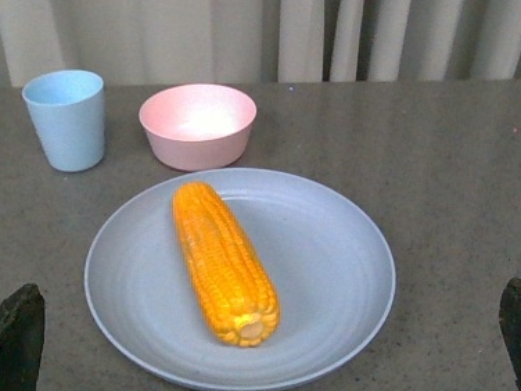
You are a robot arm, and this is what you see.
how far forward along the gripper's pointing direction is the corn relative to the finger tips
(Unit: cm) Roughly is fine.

19 centimeters

